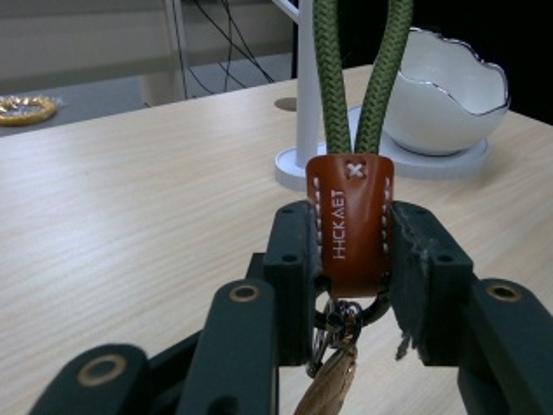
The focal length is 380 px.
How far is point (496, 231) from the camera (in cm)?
31.6
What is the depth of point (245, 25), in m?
1.723
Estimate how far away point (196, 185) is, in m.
0.338
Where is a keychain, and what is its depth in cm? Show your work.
Location: (351, 220)
Edge pixels: (311, 203), (389, 207)
Apparent size = √((389 - 311)² + (207 - 203)²) = 78 px
Real size ≈ 2.1 cm
Distance from the camera = focal length · real size / apparent size = 380 · 2.1 / 78 = 10.2 cm
